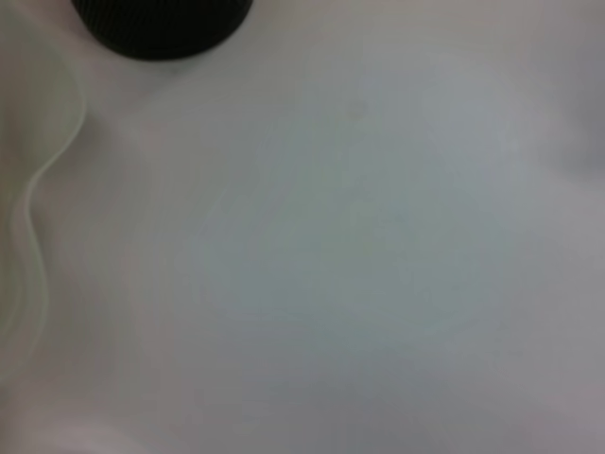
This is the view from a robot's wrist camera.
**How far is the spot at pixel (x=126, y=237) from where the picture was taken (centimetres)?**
22.0

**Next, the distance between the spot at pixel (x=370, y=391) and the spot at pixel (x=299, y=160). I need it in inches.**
3.6

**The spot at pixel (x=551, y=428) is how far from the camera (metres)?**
0.198

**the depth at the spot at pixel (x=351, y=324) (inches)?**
8.2

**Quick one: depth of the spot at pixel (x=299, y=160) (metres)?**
0.227

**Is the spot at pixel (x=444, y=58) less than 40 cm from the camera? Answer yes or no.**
yes

